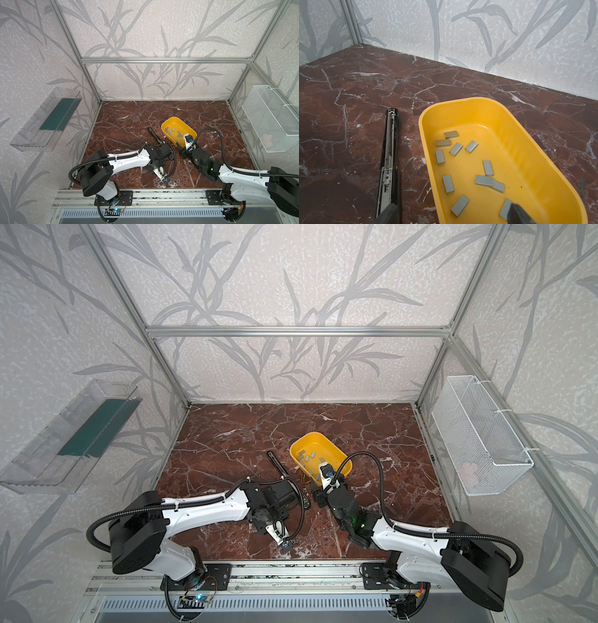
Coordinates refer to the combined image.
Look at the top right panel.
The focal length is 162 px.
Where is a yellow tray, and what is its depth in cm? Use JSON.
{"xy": [476, 98], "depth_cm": 32.3}
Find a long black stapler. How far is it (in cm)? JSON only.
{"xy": [389, 153], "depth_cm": 27.0}
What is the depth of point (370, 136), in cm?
33.0
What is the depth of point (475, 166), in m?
0.285
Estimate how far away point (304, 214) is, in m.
0.224
